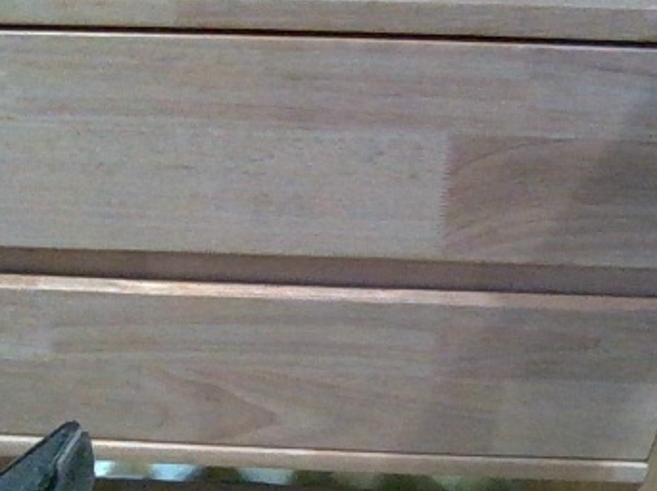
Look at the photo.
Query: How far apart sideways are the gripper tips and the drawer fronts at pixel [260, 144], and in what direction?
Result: 4.4 centimetres to the left
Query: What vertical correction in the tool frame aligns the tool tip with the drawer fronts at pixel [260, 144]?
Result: 6.9 centimetres down
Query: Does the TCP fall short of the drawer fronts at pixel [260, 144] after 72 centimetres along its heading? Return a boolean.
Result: false
